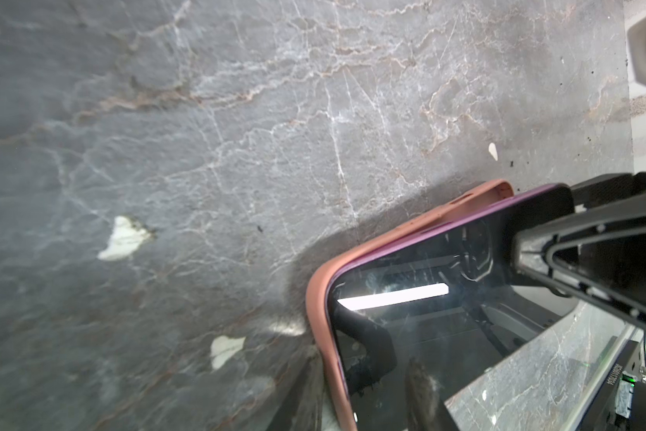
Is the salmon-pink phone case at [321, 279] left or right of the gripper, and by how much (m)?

0.014 m left

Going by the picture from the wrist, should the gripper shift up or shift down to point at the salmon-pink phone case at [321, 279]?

up

